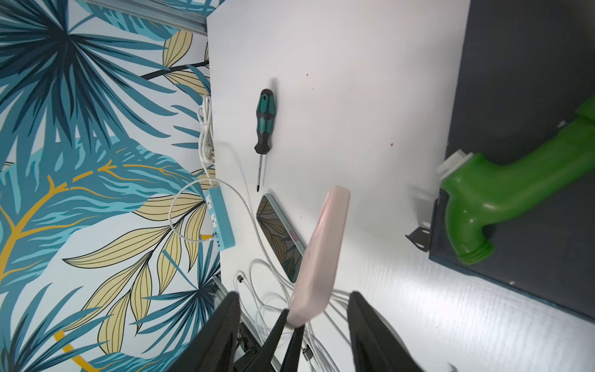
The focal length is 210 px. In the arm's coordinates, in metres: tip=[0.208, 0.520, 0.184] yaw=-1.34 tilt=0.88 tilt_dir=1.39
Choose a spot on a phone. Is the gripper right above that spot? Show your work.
Phone: pixel (288, 248)
Going straight down, the gripper lands at: (421, 220)
Error right in the image ≈ -0.197 m
Error up in the image ≈ -0.094 m
Image right, in the arm's axes = (cos(yaw), sin(yaw)) = (cos(-1.34), sin(-1.34)) = (0.229, -0.973)
Image up, in the arm's axes = (-sin(yaw), cos(yaw)) = (0.973, 0.229)
Move = error right × image right + error up × image up = -0.197 × (0.229, -0.973) + (-0.094) × (0.973, 0.229) = (-0.137, 0.170) m
Target = tip + move = (0.208, 0.520) + (-0.137, 0.170) = (0.071, 0.690) m
Length of the move = √((-0.137)² + 0.170²) = 0.218 m
Lined up (within 0.02 m)? 0.218 ≥ 0.02, so no
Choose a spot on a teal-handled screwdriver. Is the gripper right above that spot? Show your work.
Teal-handled screwdriver: pixel (265, 110)
Going straight down, the gripper lands at: (421, 220)
Error right in the image ≈ -0.226 m
Error up in the image ≈ 0.122 m
Image right, in the arm's axes = (cos(yaw), sin(yaw)) = (cos(-1.34), sin(-1.34)) = (0.229, -0.973)
Image up, in the arm's axes = (-sin(yaw), cos(yaw)) = (0.973, 0.229)
Move = error right × image right + error up × image up = -0.226 × (0.229, -0.973) + 0.122 × (0.973, 0.229) = (0.067, 0.248) m
Target = tip + move = (0.208, 0.520) + (0.067, 0.248) = (0.275, 0.768) m
Length of the move = √(0.067² + 0.248²) = 0.257 m
Lined up (within 0.02 m)? 0.257 ≥ 0.02, so no
